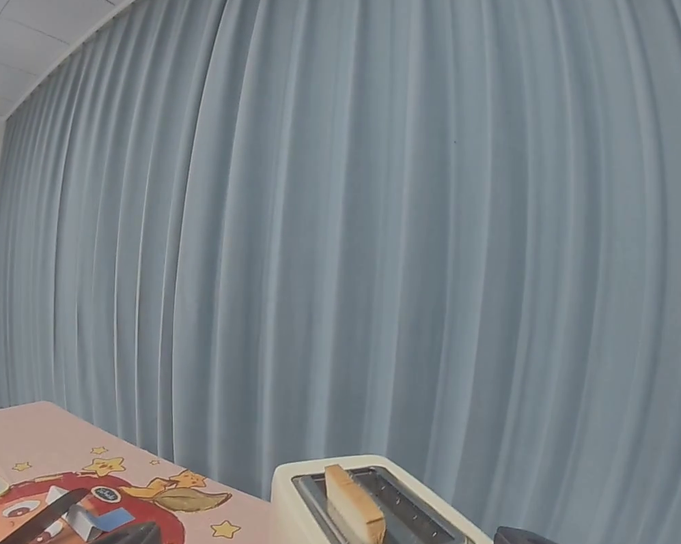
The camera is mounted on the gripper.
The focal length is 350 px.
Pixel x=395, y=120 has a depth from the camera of 40.4 in.
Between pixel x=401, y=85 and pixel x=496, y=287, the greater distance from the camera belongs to pixel x=401, y=85.
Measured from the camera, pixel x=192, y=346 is 46.8 in away.
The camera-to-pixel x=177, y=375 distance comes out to 46.4 in.
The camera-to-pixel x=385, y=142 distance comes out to 40.9 in.
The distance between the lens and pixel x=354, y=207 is 39.5 in.
